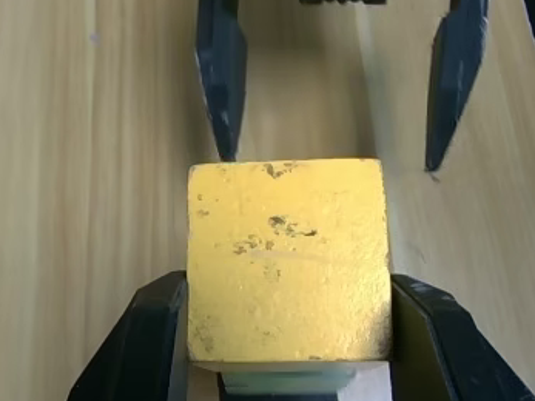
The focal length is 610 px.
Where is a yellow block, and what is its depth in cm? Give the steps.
Location: (287, 249)
Opposite edges: (285, 162), (290, 368)
Size in pixels = sqrt((290 - 285)**2 + (368 - 162)**2) = 206 px
Physical size ~ 3.9 cm
Distance from the camera = focal length * physical size / size in pixels = 610 * 3.9 / 206 = 11.5 cm
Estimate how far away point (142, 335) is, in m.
0.094
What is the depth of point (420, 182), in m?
0.290
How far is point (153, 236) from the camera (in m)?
0.282
